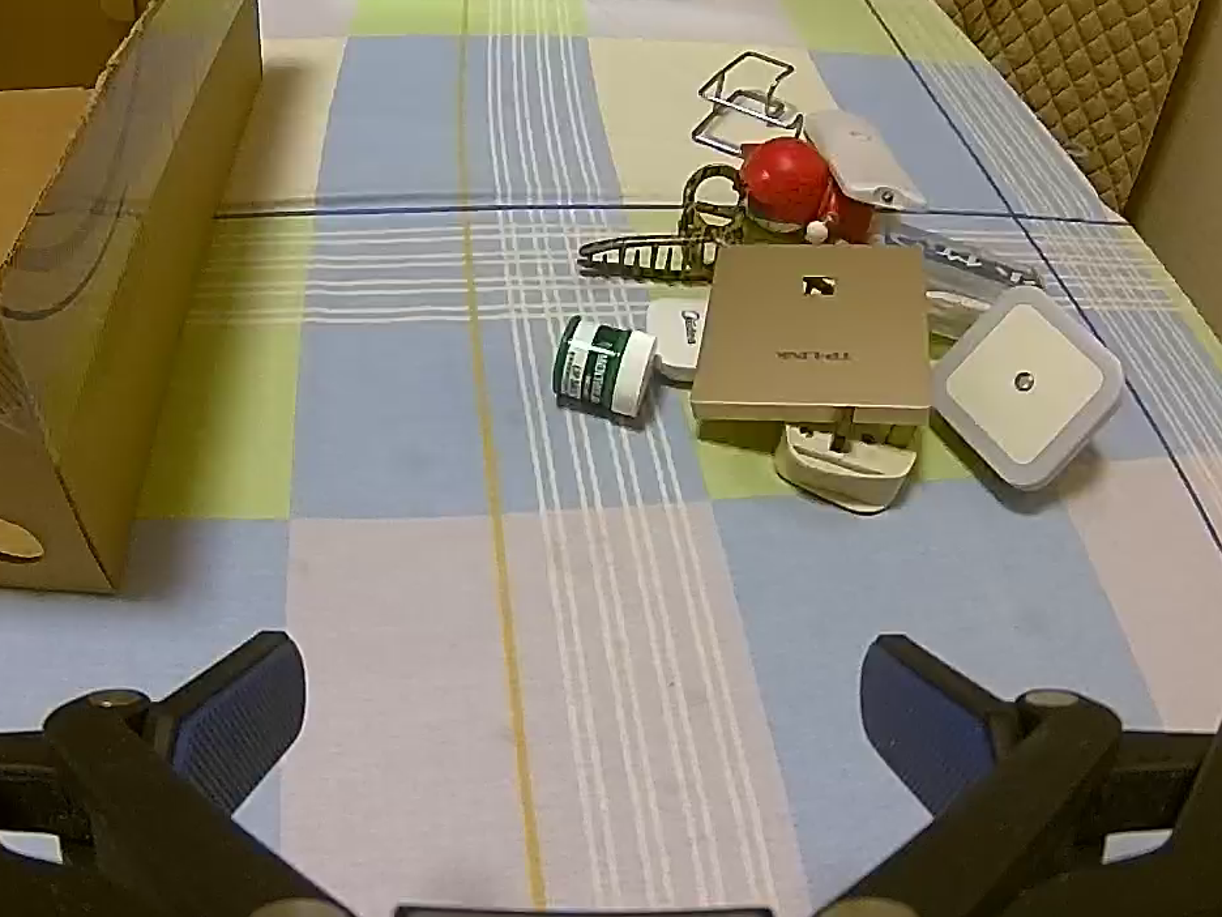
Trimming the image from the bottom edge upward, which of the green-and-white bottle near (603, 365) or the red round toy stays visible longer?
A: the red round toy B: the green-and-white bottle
A: the red round toy
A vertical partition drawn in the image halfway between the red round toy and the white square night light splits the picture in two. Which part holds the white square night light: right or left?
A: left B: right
B: right
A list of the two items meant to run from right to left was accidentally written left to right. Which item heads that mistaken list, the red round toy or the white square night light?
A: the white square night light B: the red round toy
B: the red round toy
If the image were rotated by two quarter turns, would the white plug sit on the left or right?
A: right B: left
B: left
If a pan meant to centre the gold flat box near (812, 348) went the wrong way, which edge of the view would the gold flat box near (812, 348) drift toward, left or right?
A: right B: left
A: right
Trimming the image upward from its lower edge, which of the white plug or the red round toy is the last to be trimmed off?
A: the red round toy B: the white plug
A: the red round toy
